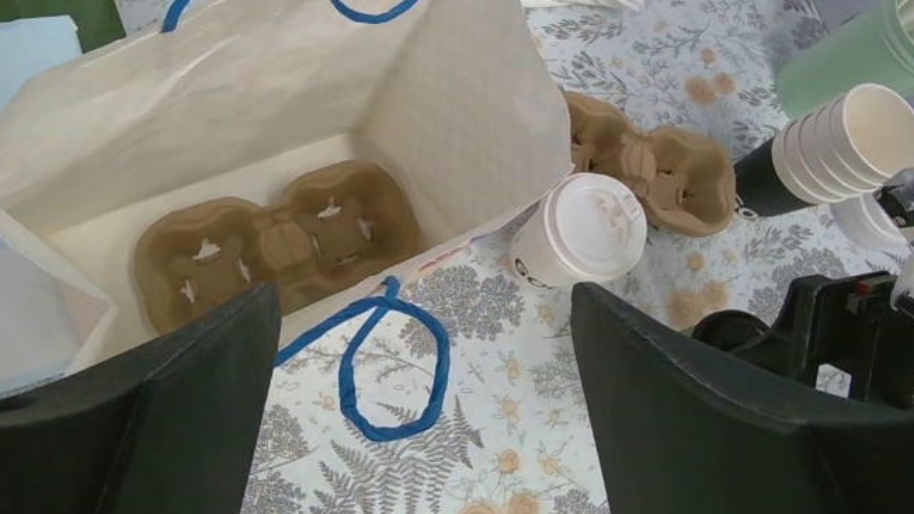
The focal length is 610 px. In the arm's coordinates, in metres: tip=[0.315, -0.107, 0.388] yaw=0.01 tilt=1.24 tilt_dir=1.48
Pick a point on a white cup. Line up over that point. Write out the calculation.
White cup: pixel (580, 239)
Going straight down, the gripper lands at: (311, 388)
Offset right in the image ≈ 0.187 m
Offset up in the image ≈ 0.106 m
Image right, in the arm's axes = (cos(yaw), sin(yaw)) = (cos(0.01), sin(0.01)) = (1.000, 0.010)
Image up, in the arm's axes = (-sin(yaw), cos(yaw)) = (-0.010, 1.000)
Move = offset right * image right + offset up * image up = 0.187 * (1.000, 0.010) + 0.106 * (-0.010, 1.000) = (0.186, 0.108) m
Goal = tip + move = (0.315, -0.107) + (0.186, 0.108) = (0.501, 0.001) m
Distance to move = sqrt(0.186^2 + 0.108^2) = 0.215 m
Lined up before the move (within 0.02 m)? 0.215 >= 0.02, so no
